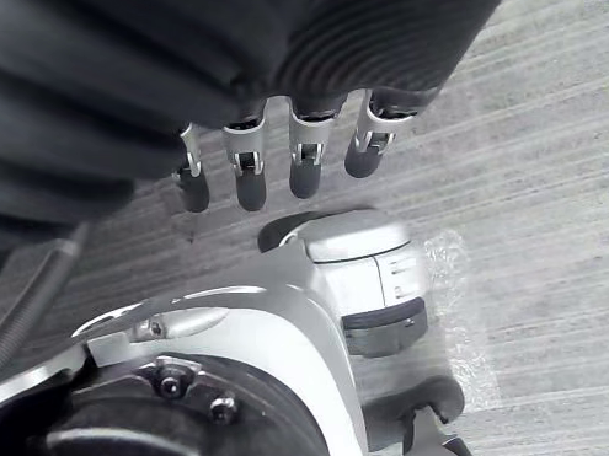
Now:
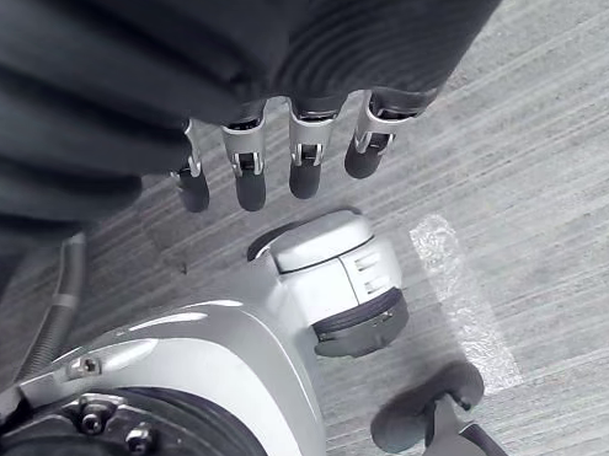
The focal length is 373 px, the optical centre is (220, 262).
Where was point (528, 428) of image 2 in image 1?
[496, 450]
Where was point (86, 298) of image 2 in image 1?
[86, 251]
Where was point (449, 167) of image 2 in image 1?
[476, 186]
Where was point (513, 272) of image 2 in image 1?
[515, 300]
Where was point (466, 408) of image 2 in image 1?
[444, 422]
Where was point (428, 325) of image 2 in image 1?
[422, 337]
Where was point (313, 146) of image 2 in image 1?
on the gripper
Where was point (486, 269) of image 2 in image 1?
[490, 293]
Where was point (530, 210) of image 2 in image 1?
[546, 243]
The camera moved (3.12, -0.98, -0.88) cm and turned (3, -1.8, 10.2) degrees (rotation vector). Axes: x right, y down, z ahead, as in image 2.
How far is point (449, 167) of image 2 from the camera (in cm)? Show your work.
Match in image 1: (476, 186)
Lens distortion: small
With the camera's turn undone = (476, 186) rotated by (-3, 1.8, -10.2) degrees = (474, 159)
Shift in x = 474 − 449 = 25 px
Pixels from centre = 474 − 220 = 254 px
Depth = (focal length × move right − pixels from centre × move ahead) / shift = (373 × 3.12 − 254 × (-0.88)) / 25 = (1163.76 − (-223.52)) / 25 = 1387.28 / 25 = 55.5 cm
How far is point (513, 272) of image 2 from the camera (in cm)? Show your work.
Match in image 1: (515, 300)
Lens distortion: small
With the camera's turn undone = (515, 300) rotated by (-3, 1.8, -10.2) degrees = (539, 265)
Shift in x = 539 − 513 = 26 px
Pixels from centre = 539 − 220 = 319 px
Depth = (focal length × move right − pixels from centre × move ahead) / shift = (373 × 3.12 − 319 × (-0.88)) / 26 = (1163.76 − (-280.72)) / 26 = 1444.48 / 26 = 55.6 cm
